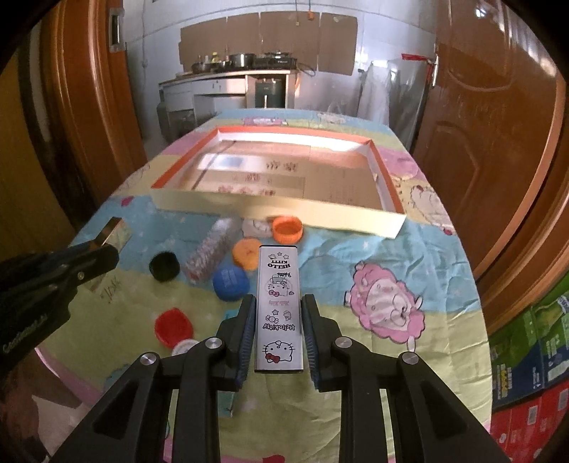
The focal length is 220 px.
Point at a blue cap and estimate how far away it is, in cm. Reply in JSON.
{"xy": [230, 280], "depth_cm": 17.0}
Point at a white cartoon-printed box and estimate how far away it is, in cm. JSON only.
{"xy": [279, 330], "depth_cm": 10.8}
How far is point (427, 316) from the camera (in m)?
0.159
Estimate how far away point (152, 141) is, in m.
2.205
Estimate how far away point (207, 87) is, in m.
1.412
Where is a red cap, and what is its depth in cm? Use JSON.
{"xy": [173, 327], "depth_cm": 14.6}
